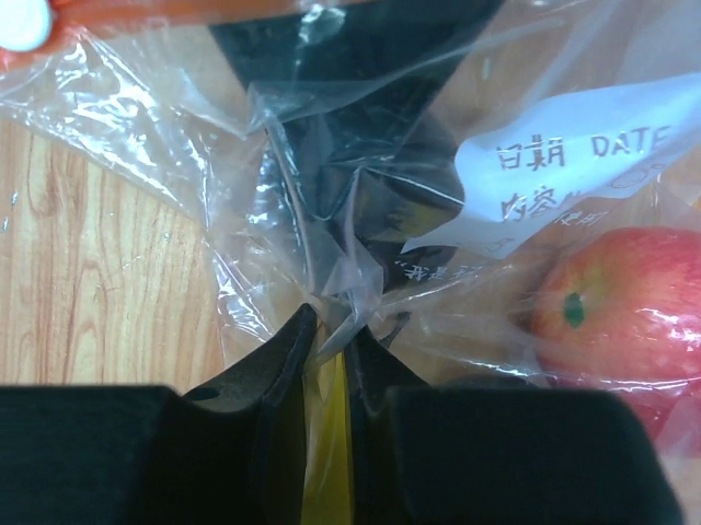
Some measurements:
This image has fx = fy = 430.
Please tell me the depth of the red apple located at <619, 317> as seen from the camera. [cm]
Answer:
Estimated at 15.0 cm.
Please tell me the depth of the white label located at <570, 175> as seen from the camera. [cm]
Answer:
Estimated at 8.8 cm.
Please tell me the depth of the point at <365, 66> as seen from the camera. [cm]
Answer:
Estimated at 7.4 cm.
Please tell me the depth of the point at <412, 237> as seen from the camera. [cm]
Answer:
Estimated at 10.6 cm.
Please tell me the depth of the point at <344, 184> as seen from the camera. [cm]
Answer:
Estimated at 9.0 cm.
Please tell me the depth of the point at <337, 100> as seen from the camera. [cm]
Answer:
Estimated at 7.9 cm.
